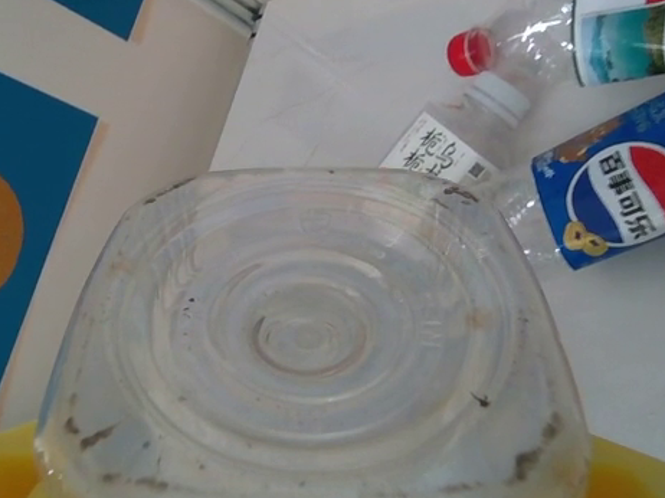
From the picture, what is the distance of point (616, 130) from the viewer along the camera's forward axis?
293 mm

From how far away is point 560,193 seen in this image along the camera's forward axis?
30.0 cm

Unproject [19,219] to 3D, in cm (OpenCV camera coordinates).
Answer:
(-36.3, -3.4, 62.9)

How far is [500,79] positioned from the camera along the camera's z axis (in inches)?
14.28

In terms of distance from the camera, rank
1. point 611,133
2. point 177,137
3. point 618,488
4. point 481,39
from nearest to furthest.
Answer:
point 618,488, point 611,133, point 481,39, point 177,137

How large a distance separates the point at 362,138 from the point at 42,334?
0.45 metres

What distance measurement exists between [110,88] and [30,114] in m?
0.10

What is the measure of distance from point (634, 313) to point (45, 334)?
61.6cm

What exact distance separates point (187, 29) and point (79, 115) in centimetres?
19.6

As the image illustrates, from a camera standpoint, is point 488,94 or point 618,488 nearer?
point 618,488

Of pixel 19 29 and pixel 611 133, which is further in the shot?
pixel 19 29

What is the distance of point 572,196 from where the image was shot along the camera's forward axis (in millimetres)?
295

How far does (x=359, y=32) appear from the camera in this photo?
558mm

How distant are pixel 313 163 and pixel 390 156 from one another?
164mm

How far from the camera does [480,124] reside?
0.37 meters

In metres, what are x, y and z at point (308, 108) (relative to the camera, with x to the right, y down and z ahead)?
(-0.025, -0.145, 0.580)

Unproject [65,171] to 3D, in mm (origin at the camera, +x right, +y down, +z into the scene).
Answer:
(-323, -93, 659)

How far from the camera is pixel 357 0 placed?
22.76 inches

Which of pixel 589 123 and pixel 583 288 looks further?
pixel 589 123

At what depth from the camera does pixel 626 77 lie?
321mm

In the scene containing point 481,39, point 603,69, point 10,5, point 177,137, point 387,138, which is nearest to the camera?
point 603,69

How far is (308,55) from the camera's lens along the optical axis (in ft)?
2.01

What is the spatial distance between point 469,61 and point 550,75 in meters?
0.06
